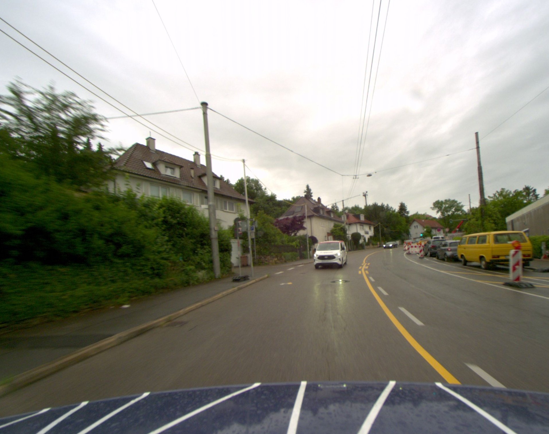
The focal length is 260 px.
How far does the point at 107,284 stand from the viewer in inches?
318

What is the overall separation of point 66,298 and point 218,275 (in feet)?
23.9

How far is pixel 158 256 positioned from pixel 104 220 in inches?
138

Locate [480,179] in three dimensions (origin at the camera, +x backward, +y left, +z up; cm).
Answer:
(-2022, -1702, 311)

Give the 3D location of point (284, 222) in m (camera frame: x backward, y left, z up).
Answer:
(-40.63, -1.83, -1.05)

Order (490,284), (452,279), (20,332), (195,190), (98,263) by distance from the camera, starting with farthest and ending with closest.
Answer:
(195,190), (452,279), (490,284), (98,263), (20,332)

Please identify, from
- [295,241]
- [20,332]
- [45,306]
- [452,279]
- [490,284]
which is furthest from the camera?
[295,241]

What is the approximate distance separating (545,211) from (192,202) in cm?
3989

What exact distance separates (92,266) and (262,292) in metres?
5.26

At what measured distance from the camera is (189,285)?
11.5m

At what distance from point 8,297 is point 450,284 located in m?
13.3

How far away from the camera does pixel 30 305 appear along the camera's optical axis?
5966 mm

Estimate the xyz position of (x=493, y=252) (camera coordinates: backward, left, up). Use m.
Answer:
(-11.25, -10.49, -1.67)

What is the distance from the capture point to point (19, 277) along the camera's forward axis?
626cm

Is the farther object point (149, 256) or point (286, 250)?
point (286, 250)

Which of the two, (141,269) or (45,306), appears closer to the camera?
(45,306)

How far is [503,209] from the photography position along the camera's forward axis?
58.3 metres

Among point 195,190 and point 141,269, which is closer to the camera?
point 141,269

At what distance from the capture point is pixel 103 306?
7586 mm

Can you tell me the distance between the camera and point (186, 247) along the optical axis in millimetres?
12378

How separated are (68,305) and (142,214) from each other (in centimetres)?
553

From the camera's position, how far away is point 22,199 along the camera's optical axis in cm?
643

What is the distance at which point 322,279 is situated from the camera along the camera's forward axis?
13.5 metres
